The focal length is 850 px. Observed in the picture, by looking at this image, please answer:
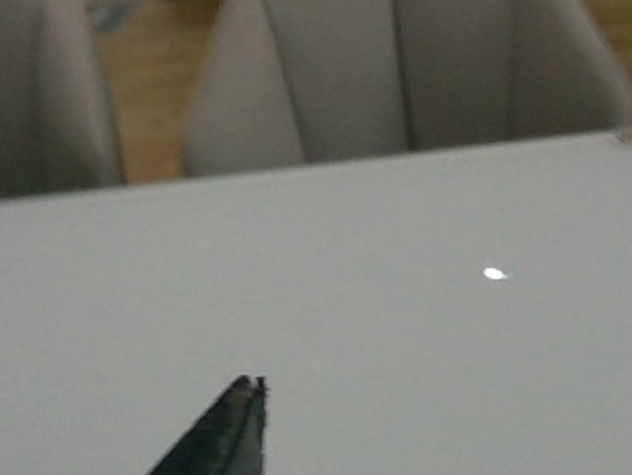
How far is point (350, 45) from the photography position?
94.1 centimetres

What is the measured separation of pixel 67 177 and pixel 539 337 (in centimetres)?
60.2

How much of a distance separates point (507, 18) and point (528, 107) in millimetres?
100

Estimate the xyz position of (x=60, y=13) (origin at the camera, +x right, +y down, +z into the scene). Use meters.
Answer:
(-0.291, -0.257, 0.988)

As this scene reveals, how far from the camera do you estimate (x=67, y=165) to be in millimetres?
974

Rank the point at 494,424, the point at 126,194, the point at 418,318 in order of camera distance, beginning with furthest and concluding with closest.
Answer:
the point at 126,194 → the point at 418,318 → the point at 494,424

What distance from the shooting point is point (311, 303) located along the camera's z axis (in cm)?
66.4

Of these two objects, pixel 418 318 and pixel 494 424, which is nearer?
pixel 494 424

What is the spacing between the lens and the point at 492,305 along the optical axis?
62.0 centimetres

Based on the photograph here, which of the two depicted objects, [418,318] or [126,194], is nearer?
[418,318]

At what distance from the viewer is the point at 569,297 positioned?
61.0 centimetres

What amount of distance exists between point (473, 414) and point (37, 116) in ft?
2.230

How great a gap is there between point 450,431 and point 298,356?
133mm

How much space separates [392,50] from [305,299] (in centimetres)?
38.5

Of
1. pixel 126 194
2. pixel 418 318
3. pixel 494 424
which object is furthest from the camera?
pixel 126 194

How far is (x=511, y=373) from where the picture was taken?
0.560 meters

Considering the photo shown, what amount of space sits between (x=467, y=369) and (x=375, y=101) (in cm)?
45.7

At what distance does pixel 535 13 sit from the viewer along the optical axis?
881 millimetres

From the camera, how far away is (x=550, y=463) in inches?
19.45

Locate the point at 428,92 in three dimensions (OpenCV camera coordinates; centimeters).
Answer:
(12.8, -16.3, 94.2)

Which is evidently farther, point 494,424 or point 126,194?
point 126,194

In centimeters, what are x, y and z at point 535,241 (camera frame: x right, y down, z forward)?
(17.7, 0.3, 67.2)

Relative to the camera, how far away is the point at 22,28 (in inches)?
39.19
